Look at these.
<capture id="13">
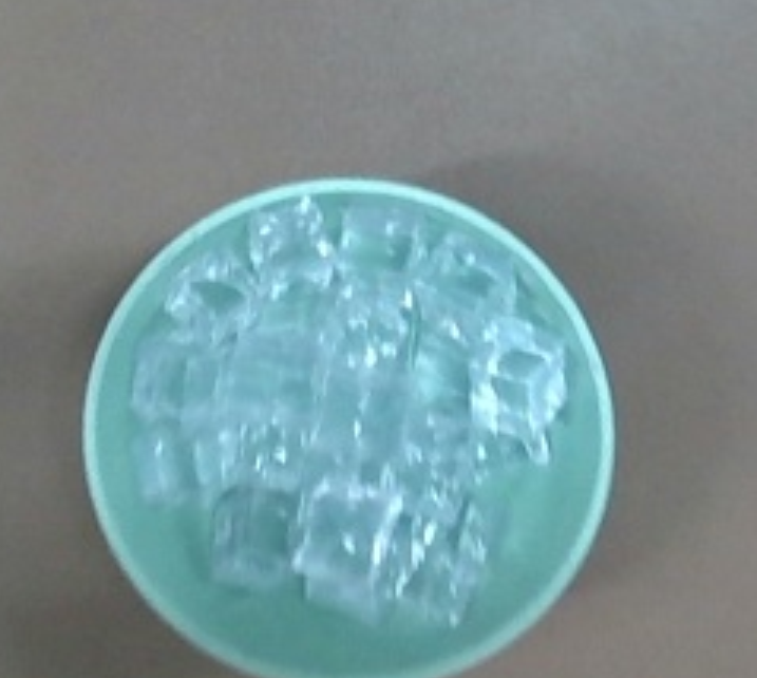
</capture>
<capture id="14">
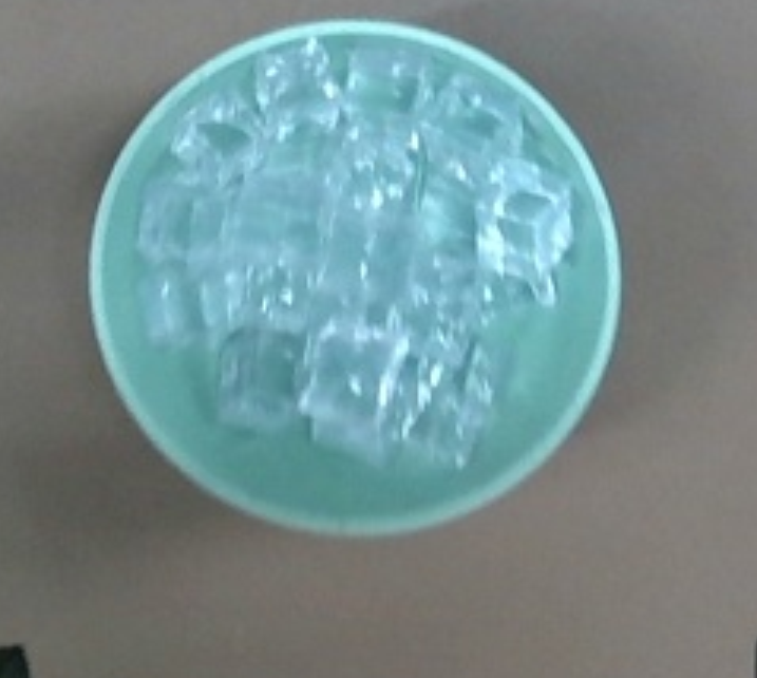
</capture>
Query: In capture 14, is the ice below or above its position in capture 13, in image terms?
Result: above
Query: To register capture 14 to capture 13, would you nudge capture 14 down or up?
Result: down
